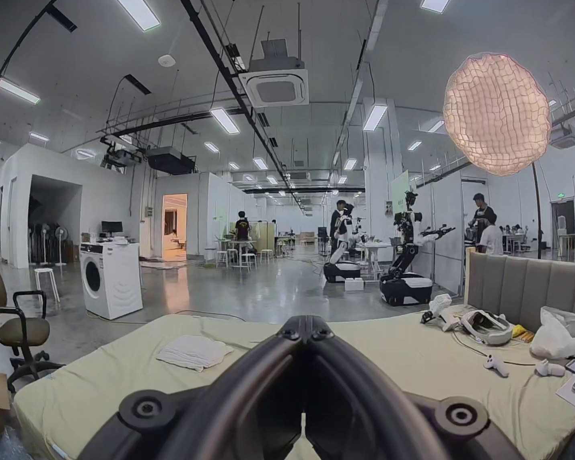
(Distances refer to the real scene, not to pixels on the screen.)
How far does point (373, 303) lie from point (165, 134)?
25.826 ft

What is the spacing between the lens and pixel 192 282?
425.9cm

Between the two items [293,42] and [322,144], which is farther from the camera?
[322,144]

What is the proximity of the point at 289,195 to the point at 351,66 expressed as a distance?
4.699 meters

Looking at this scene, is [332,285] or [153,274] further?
[153,274]

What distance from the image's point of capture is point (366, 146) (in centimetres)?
624.5

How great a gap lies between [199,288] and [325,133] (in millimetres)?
6723

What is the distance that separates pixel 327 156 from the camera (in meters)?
8.371

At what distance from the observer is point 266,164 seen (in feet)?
25.976

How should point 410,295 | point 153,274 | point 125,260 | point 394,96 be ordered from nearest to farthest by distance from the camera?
point 125,260, point 410,295, point 153,274, point 394,96

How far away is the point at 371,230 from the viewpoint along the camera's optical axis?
5920 millimetres

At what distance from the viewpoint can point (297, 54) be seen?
4.374 meters

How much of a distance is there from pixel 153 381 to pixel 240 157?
26.617 ft

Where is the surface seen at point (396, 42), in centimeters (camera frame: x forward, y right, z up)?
(353.1, 231.9, 419.4)

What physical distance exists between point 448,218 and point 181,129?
26.300 feet

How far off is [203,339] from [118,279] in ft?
6.423

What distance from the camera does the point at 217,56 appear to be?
272.4 centimetres

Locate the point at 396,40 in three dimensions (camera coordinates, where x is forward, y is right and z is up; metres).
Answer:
(3.445, 2.295, 4.201)

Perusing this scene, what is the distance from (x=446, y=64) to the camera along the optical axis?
12.092 ft

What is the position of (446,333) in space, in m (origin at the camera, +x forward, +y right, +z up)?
(0.856, 0.760, -0.520)

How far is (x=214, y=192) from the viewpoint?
290.21 inches

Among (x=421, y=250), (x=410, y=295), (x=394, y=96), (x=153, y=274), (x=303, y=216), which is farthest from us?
(x=303, y=216)

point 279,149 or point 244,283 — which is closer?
point 244,283
